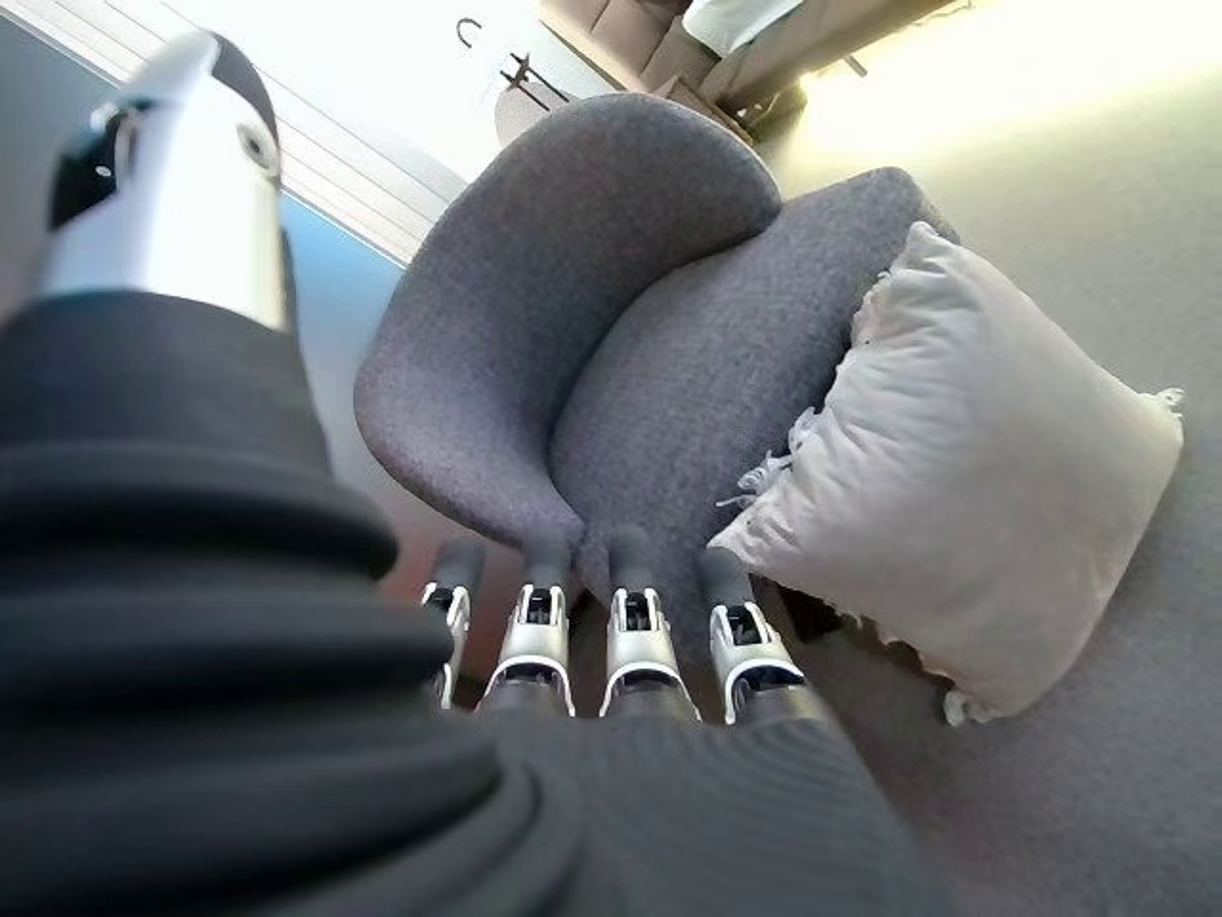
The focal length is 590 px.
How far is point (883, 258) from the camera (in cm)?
72.7
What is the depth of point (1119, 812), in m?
0.571
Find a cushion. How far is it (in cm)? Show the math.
Pixel: (978, 495)
Edges: (871, 624), (1066, 336)
Apparent size = √((1066 − 871)² + (624 − 336)²) = 348 px
True size ≈ 35.2 cm
Distance from the camera = focal length × true size ÷ apparent size = 590 × 35.2 ÷ 348 = 59.7 cm
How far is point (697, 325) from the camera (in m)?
0.862
